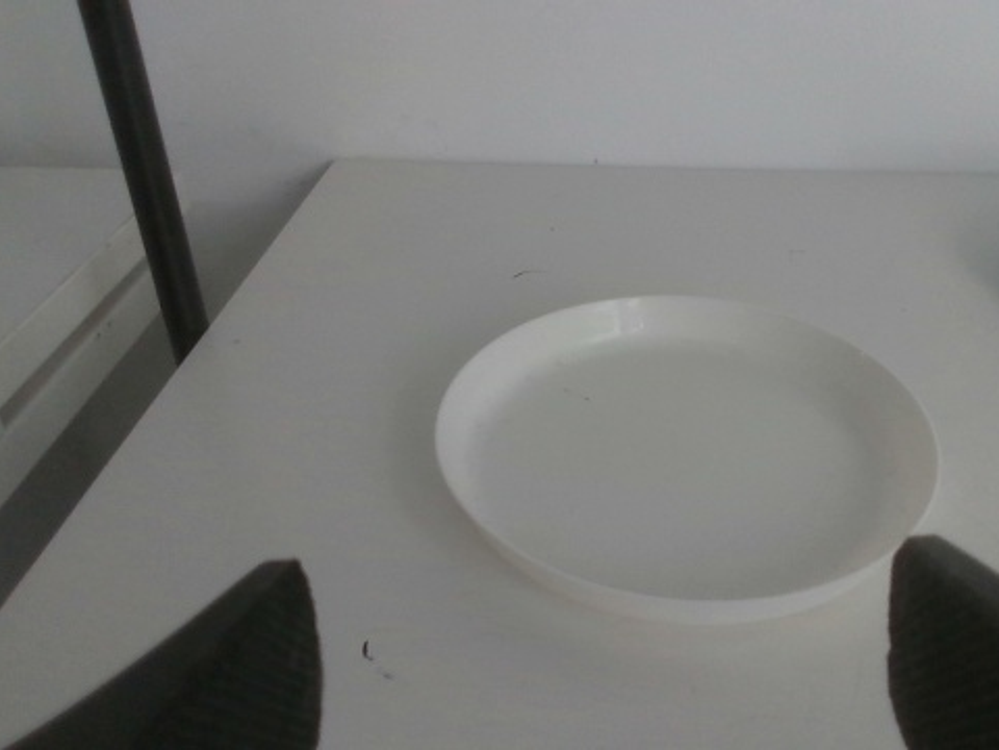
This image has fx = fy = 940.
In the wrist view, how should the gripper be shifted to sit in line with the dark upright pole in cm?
left 20.0; up 0.3
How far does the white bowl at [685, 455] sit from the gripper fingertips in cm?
26.6
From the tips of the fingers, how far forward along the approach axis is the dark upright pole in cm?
33.1
